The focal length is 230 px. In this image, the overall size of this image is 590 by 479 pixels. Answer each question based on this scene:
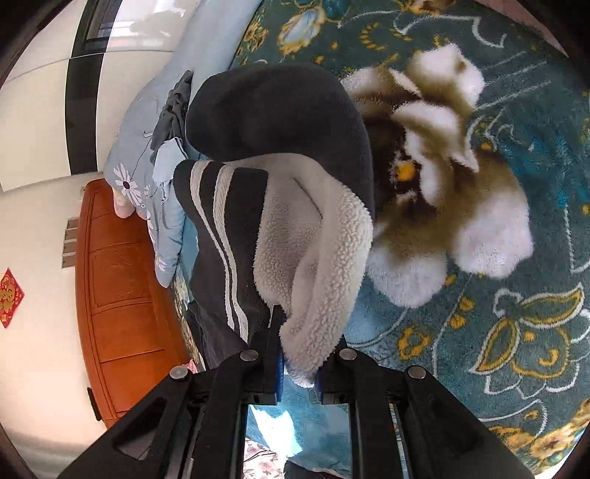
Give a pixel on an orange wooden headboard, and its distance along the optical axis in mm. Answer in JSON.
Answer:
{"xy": [118, 280], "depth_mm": 966}

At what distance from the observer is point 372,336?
0.147m

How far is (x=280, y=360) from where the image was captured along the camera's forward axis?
0.078 meters

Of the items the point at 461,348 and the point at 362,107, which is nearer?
the point at 461,348

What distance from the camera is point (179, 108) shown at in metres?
0.350

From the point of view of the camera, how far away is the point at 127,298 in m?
0.948

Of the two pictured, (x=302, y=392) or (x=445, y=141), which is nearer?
(x=445, y=141)

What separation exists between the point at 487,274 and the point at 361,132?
0.095m

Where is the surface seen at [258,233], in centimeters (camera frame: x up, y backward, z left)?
(1.0, -11.7, 1.9)

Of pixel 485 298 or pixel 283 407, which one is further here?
pixel 283 407

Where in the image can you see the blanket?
(516, 332)

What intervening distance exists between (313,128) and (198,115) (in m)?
0.112

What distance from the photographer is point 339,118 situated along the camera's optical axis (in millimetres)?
100

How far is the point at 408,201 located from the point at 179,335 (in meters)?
1.196

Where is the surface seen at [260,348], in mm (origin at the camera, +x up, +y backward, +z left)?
(-38, -83, 13)

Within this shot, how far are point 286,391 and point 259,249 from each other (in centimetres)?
23.4

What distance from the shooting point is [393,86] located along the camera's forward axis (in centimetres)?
10.1

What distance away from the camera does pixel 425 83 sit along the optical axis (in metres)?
0.085

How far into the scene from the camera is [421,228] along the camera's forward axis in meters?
0.109
